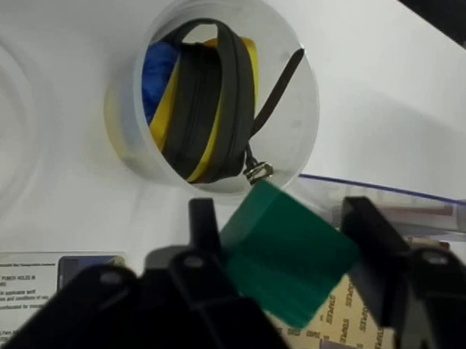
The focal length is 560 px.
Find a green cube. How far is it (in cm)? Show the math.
Location: (290, 256)
Edge pixels: (230, 217), (331, 292)
Size in pixels = √((331 − 230)² + (292 − 217)²) = 126 px
True size ≈ 3.4 cm
Depth = focal length × true size / size in pixels = 560 × 3.4 / 126 = 15.1 cm
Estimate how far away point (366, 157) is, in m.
0.44
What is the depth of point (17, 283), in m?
0.30
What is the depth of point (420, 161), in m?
0.48
